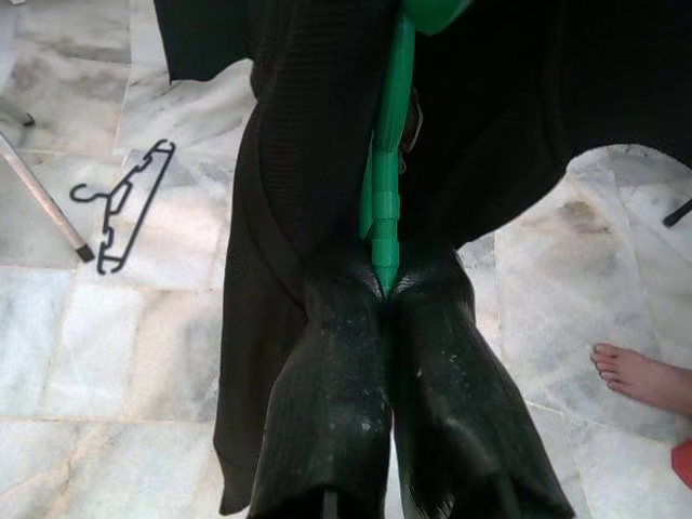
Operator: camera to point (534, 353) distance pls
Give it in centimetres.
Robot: I'd say 83.0cm.
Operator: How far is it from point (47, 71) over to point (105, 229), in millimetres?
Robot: Around 559mm, point to point.
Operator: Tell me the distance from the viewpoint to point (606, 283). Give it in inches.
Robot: Estimated at 35.6in.
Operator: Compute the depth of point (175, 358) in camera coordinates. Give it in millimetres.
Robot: Approximately 776mm.
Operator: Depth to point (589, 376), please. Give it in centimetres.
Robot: Somewhere near 81.6cm.
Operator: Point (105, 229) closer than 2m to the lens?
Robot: Yes.
